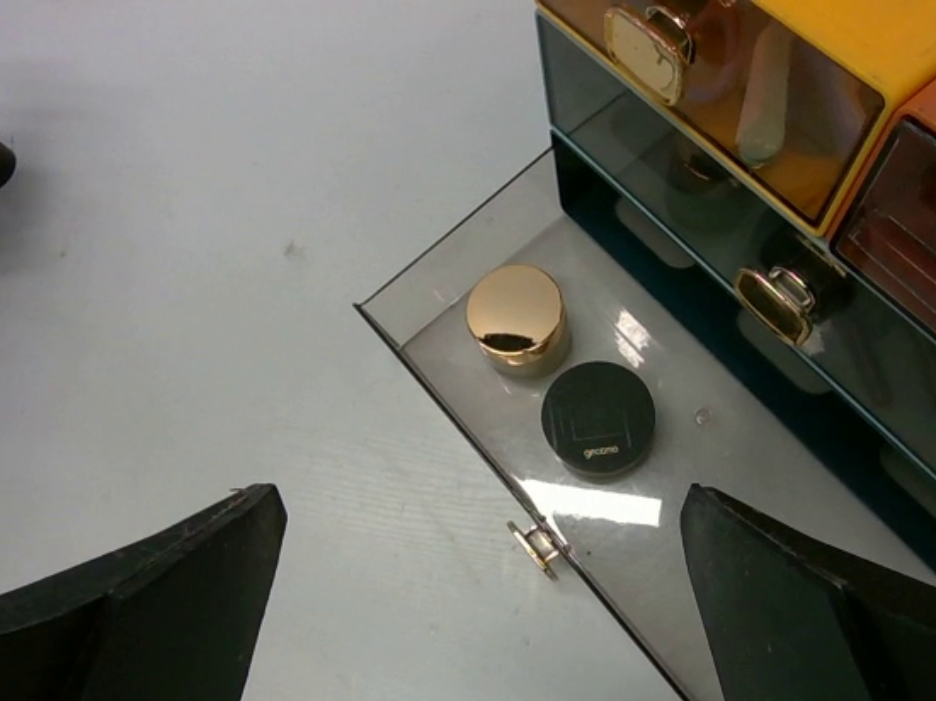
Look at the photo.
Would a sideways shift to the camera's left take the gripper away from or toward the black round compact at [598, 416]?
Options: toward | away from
away from

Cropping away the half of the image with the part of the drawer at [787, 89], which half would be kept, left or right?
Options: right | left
left

